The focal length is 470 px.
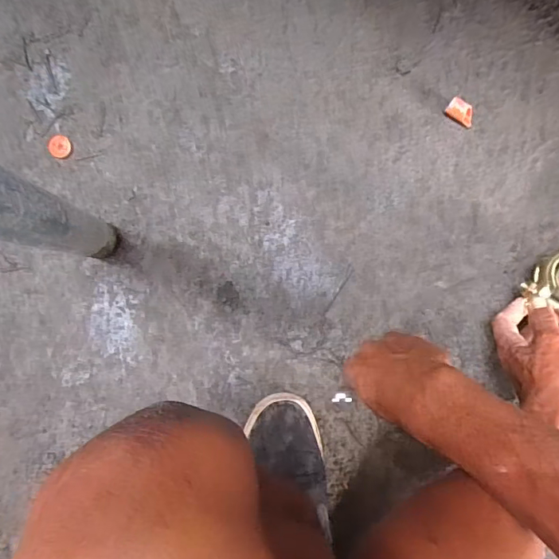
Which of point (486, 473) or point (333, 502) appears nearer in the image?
point (486, 473)

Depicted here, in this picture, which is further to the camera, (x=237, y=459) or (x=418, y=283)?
(x=418, y=283)

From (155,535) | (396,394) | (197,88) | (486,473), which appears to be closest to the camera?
(155,535)

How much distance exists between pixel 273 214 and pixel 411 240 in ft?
0.551

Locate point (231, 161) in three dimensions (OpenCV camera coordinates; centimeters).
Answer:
(-5.9, -14.6, 57.7)

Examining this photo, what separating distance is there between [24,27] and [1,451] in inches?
21.43

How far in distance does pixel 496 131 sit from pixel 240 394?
0.436m

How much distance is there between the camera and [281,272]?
0.564m

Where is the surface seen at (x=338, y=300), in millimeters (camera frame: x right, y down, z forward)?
(71, 25, 558)

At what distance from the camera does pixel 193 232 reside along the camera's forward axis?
1.907 feet

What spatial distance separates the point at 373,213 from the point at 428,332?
0.155m

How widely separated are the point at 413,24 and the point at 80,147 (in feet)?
1.442

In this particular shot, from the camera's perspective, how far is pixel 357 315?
556 mm

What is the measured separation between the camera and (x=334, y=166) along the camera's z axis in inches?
22.29

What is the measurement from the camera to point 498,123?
55.3 centimetres

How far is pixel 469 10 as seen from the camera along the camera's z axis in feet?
1.841

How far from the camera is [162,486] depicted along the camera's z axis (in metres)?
0.169

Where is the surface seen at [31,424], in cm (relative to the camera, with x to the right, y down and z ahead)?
(-30.2, 17.7, 57.0)

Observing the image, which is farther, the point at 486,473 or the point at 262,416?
the point at 262,416

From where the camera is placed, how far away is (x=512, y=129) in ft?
1.811

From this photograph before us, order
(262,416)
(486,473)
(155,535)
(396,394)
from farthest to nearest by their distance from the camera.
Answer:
(262,416) → (396,394) → (486,473) → (155,535)

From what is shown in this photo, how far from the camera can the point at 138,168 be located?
58.9cm

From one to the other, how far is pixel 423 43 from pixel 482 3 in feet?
0.272
